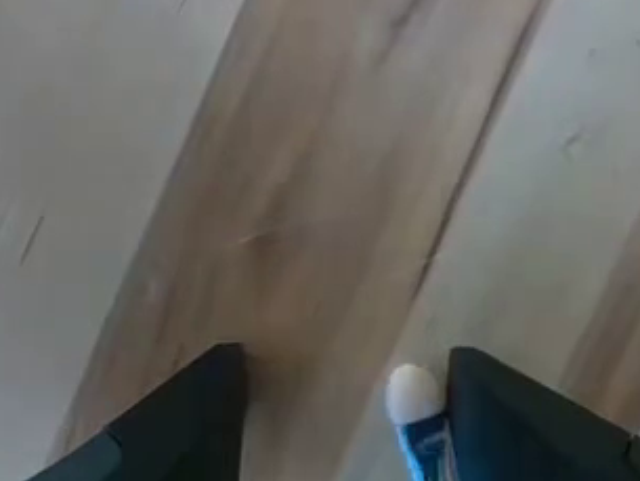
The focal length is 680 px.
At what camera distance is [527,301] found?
102 millimetres

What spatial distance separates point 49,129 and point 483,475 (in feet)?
0.25

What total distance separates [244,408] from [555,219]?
0.176 feet

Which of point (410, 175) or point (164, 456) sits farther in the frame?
point (410, 175)

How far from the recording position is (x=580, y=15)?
0.331 ft

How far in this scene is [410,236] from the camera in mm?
101

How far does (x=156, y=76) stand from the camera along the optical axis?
9.7cm

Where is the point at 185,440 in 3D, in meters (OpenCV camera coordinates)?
(-0.014, 0.021, 0.070)

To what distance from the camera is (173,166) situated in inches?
3.86

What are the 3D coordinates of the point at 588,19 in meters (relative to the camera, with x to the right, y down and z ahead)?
(0.039, -0.032, 0.101)

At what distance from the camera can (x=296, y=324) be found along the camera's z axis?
0.10 metres

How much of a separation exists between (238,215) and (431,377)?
37 mm

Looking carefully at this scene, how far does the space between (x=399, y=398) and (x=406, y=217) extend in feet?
0.09

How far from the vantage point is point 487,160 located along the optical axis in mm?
101

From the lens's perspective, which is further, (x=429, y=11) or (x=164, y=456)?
(x=429, y=11)

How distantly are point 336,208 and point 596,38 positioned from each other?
45 millimetres

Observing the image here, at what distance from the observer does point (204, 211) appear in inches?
3.88

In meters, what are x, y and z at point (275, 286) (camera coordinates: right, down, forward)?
(-0.007, 0.007, 0.100)

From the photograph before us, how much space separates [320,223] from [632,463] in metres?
0.05

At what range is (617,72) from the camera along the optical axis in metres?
0.10
